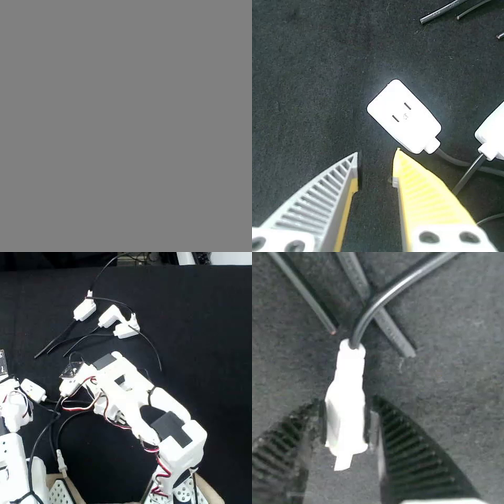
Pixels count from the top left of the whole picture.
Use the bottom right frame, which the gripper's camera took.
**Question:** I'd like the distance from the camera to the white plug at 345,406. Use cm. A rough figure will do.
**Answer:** 12 cm

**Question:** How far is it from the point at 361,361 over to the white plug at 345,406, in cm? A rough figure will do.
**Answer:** 2 cm

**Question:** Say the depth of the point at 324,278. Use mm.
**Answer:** 97 mm

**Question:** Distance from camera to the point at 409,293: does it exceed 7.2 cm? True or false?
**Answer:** true

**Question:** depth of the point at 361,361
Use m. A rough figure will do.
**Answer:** 0.11 m

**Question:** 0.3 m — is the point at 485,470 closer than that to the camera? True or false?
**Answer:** true

